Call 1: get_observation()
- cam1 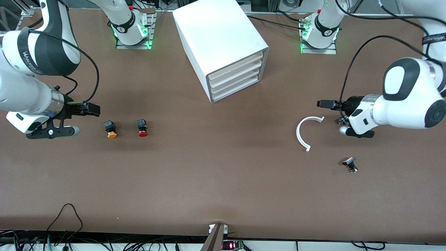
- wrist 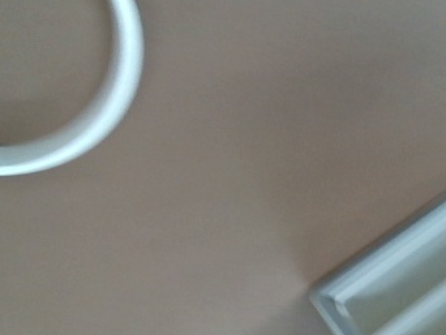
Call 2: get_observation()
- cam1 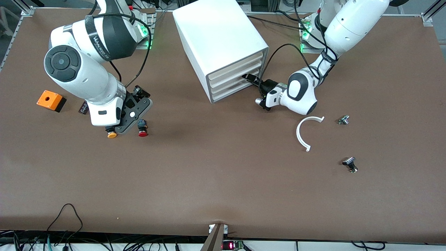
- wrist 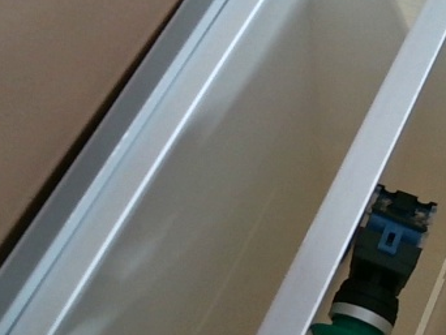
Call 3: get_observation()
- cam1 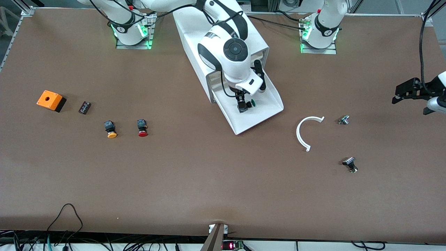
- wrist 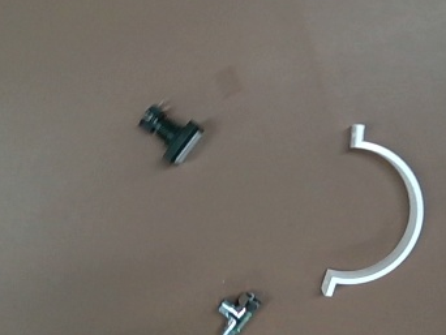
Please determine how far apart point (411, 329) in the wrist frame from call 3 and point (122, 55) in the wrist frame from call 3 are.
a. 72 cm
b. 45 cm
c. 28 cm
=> b
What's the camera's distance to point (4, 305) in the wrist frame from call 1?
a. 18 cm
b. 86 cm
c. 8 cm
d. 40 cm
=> d
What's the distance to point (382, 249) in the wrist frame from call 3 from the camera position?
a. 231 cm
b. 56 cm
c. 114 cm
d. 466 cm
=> b
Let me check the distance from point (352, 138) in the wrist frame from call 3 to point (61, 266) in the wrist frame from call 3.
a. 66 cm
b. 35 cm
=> b
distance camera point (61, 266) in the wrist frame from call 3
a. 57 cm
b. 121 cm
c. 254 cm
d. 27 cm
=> a
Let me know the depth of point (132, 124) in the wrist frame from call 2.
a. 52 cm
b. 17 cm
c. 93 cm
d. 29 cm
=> b
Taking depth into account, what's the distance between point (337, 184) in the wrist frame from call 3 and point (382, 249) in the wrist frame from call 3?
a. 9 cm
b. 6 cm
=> a
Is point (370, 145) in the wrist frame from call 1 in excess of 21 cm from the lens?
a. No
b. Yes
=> b
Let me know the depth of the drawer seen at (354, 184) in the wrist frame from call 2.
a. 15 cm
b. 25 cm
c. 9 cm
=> a
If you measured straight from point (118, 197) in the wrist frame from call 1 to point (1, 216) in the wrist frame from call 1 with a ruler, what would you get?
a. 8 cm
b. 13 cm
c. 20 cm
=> a
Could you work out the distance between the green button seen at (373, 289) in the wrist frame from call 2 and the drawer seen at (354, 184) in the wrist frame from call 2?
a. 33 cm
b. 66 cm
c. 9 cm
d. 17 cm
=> c
